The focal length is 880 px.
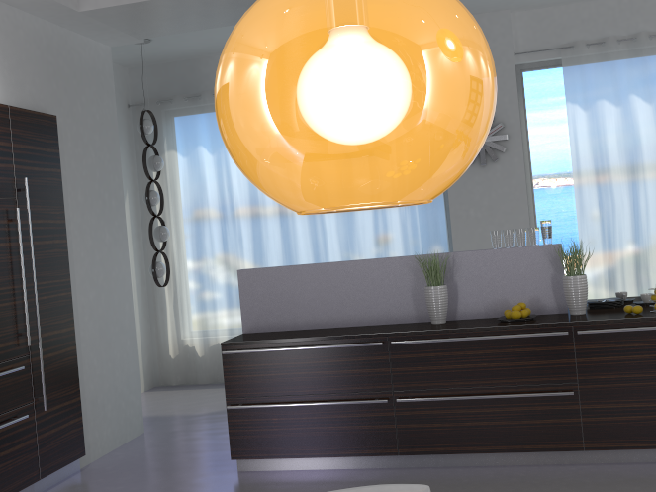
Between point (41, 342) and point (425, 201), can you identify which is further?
point (41, 342)

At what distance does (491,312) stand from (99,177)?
318cm

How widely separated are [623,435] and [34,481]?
3.60m

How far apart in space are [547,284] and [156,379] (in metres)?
5.21

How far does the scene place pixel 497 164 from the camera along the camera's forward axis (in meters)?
8.57

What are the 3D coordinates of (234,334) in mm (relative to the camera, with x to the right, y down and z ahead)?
(-985, 930, 9277)

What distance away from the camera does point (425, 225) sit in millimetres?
8802

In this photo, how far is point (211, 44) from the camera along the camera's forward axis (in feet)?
28.7

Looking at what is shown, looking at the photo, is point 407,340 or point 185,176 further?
point 185,176

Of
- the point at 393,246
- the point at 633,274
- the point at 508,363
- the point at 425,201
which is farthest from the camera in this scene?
the point at 393,246

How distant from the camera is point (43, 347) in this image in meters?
5.71

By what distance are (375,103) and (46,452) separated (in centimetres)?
527

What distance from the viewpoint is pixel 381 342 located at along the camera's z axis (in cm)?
548

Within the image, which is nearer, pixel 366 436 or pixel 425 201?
pixel 425 201

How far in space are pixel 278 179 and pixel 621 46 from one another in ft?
26.5

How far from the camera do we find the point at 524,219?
8529 millimetres

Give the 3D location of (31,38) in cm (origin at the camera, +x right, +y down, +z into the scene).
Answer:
(-205, -144, 598)

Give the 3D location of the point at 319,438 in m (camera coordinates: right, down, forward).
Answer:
(-0.06, 1.21, 5.58)

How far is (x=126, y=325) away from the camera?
707 centimetres

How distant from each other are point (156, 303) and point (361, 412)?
14.8 ft

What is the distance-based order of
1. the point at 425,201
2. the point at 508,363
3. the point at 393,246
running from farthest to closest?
the point at 393,246
the point at 508,363
the point at 425,201

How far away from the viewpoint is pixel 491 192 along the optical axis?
28.2ft

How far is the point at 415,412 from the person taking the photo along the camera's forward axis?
545 cm
